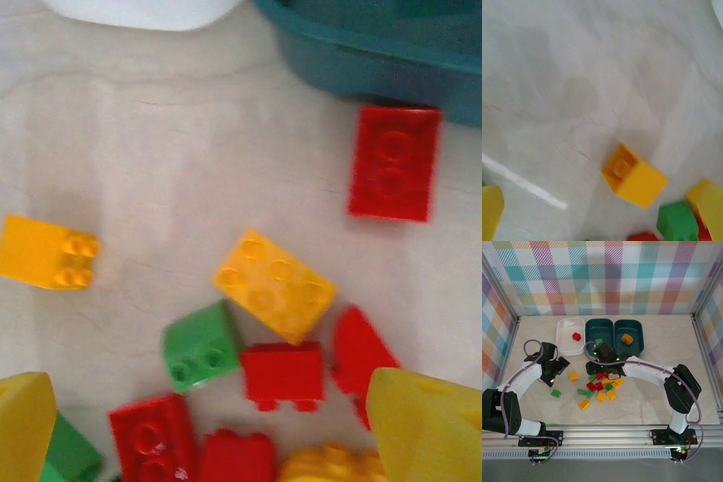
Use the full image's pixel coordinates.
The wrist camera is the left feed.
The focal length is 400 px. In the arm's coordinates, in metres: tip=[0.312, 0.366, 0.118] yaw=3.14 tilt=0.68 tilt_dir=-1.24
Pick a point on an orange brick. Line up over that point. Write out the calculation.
Orange brick: pixel (273, 284)
Where the gripper would land: (254, 356)
Offset right in the picture ≈ 0.008 m
Offset up in the picture ≈ 0.030 m
Picture right, in the arm's axes = (cos(yaw), sin(yaw)) = (cos(3.14), sin(3.14)) = (-1.000, 0.002)
Picture up, in the arm's axes = (-sin(yaw), cos(yaw)) = (-0.002, -1.000)
Move = offset right × picture right + offset up × picture up = 0.008 × (-1.000, 0.002) + 0.030 × (-0.002, -1.000) = (-0.008, -0.030) m
Target = tip + move = (0.312, 0.366) + (-0.008, -0.030) = (0.304, 0.336) m
Distance to move = √((-0.008)² + (-0.030)²) = 0.031 m
Lined up already (within 0.02 m)? 0.031 ≥ 0.02, so no
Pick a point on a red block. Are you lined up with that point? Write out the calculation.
Red block: pixel (285, 374)
Where the gripper would land: (254, 356)
Offset right in the picture ≈ 0.013 m
Offset up in the picture ≈ -0.007 m
Picture right, in the arm's axes = (cos(yaw), sin(yaw)) = (cos(3.14), sin(3.14)) = (-1.000, 0.002)
Picture up, in the arm's axes = (-sin(yaw), cos(yaw)) = (-0.002, -1.000)
Move = offset right × picture right + offset up × picture up = 0.013 × (-1.000, 0.002) + (-0.007) × (-0.002, -1.000) = (-0.013, 0.007) m
Target = tip + move = (0.312, 0.366) + (-0.013, 0.007) = (0.299, 0.373) m
Distance to move = √((-0.013)² + 0.007²) = 0.015 m
Lined up (within 0.02 m)? 0.015 < 0.02, so yes
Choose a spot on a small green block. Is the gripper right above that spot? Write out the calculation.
Small green block: pixel (200, 347)
Where the gripper would land: (254, 356)
Offset right in the picture ≈ -0.023 m
Offset up in the picture ≈ 0.004 m
Picture right, in the arm's axes = (cos(yaw), sin(yaw)) = (cos(3.14), sin(3.14)) = (-1.000, 0.002)
Picture up, in the arm's axes = (-sin(yaw), cos(yaw)) = (-0.002, -1.000)
Move = offset right × picture right + offset up × picture up = -0.023 × (-1.000, 0.002) + 0.004 × (-0.002, -1.000) = (0.023, -0.004) m
Target = tip + move = (0.312, 0.366) + (0.023, -0.004) = (0.335, 0.362) m
Distance to move = √(0.023² + (-0.004)²) = 0.023 m
Lined up (within 0.02 m)? 0.023 ≥ 0.02, so no
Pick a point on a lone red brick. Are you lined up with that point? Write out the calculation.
Lone red brick: pixel (393, 162)
Where the gripper would land: (254, 356)
Offset right in the picture ≈ 0.061 m
Offset up in the picture ≈ 0.079 m
Picture right, in the arm's axes = (cos(yaw), sin(yaw)) = (cos(3.14), sin(3.14)) = (-1.000, 0.002)
Picture up, in the arm's axes = (-sin(yaw), cos(yaw)) = (-0.002, -1.000)
Move = offset right × picture right + offset up × picture up = 0.061 × (-1.000, 0.002) + 0.079 × (-0.002, -1.000) = (-0.061, -0.079) m
Target = tip + move = (0.312, 0.366) + (-0.061, -0.079) = (0.251, 0.287) m
Distance to move = √((-0.061)² + (-0.079)²) = 0.100 m
Lined up (within 0.02 m)? 0.100 ≥ 0.02, so no
